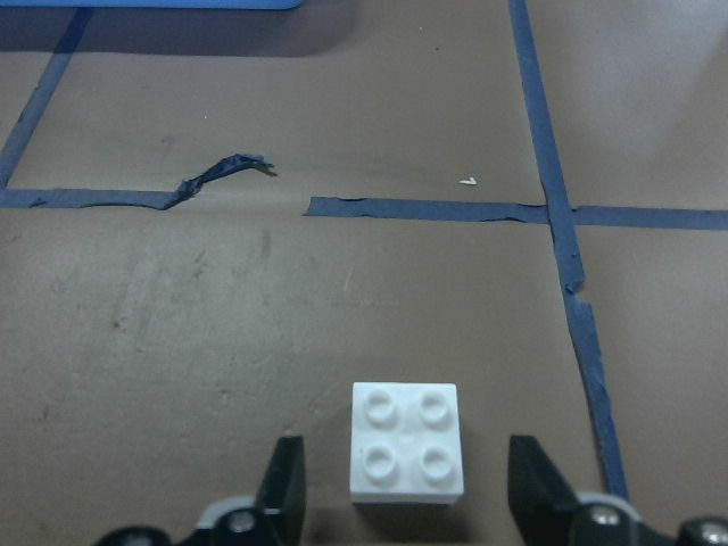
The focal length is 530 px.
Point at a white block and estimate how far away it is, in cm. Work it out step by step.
Position in the image: (405, 423)
Endpoints: (406, 501), (408, 383)
Span in pixels = √((408 - 406)² + (501 - 383)²) = 118 px
Physical span ≈ 3.3 cm
Depth = focal length × physical span / span in pixels = 530 × 3.3 / 118 = 14.8 cm
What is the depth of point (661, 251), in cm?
21.3
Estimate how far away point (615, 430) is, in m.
0.176
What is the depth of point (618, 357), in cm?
18.9
